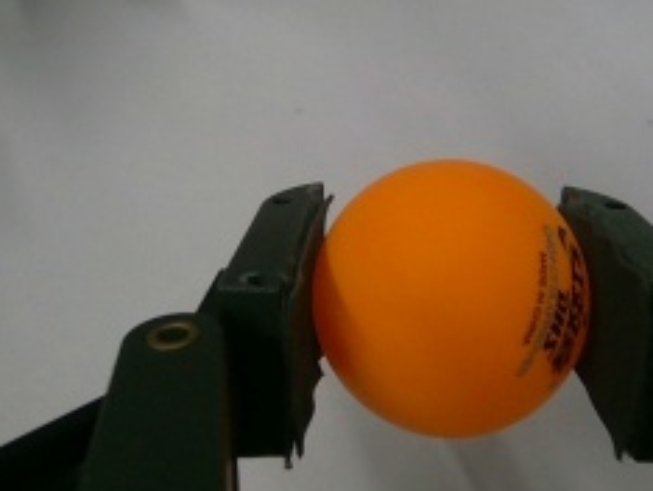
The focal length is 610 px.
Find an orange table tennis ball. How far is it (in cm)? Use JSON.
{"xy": [450, 280], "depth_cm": 7.4}
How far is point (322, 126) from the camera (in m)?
0.186
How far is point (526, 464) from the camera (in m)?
0.136
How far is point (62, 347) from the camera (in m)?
0.159
